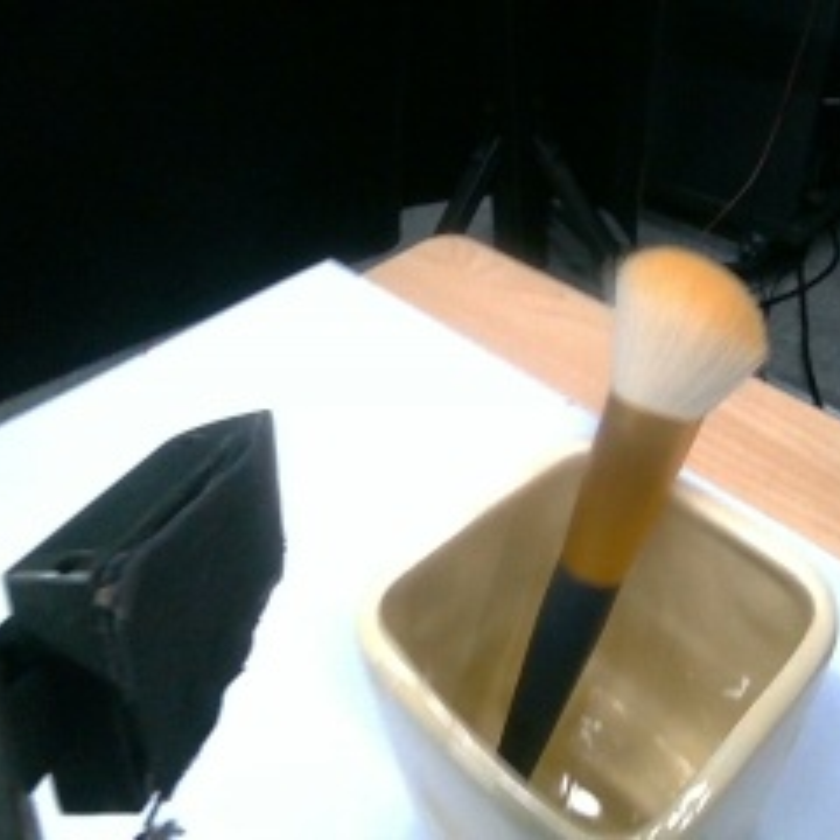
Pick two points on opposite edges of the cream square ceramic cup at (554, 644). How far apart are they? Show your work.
Actual size ≈ 9.5 cm
Edges: (362, 644), (831, 644)
Size in the image = 831 - 362 = 469 px
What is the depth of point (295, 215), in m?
1.039
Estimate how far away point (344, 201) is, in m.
1.099
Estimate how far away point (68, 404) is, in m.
0.386
